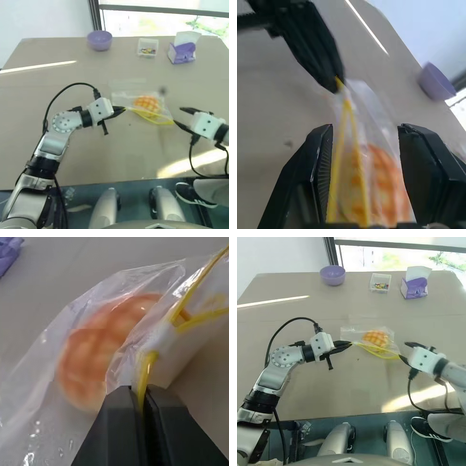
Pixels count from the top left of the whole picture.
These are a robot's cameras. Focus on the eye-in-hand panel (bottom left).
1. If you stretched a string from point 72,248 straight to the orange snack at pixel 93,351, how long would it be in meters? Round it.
0.29 m
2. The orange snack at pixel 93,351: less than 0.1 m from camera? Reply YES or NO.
NO
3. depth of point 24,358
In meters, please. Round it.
0.28 m
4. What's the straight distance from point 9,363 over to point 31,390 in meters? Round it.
0.06 m
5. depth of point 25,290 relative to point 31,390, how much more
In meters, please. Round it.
0.16 m
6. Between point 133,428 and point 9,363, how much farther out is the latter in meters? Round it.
0.21 m
